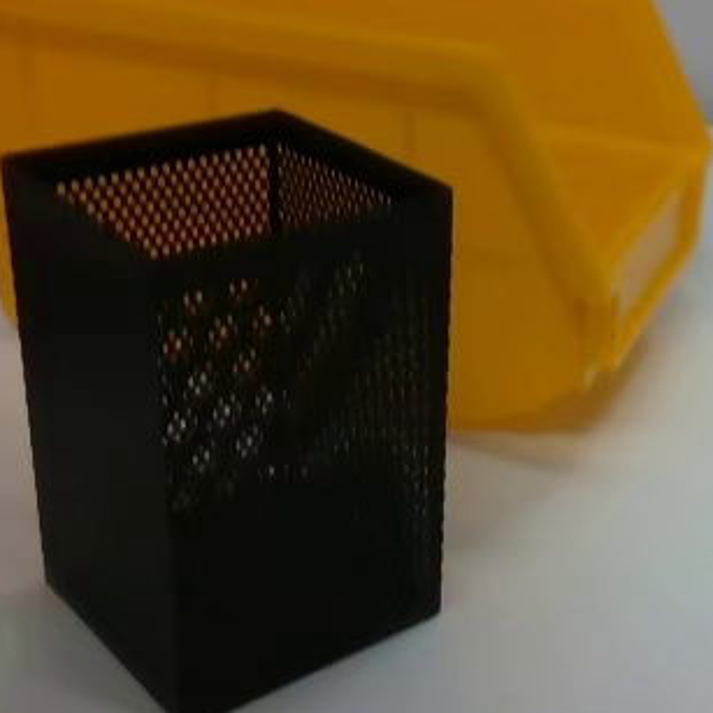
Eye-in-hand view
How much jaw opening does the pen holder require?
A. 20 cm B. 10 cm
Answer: B
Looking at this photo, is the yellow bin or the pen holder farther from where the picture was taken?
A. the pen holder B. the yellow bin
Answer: B
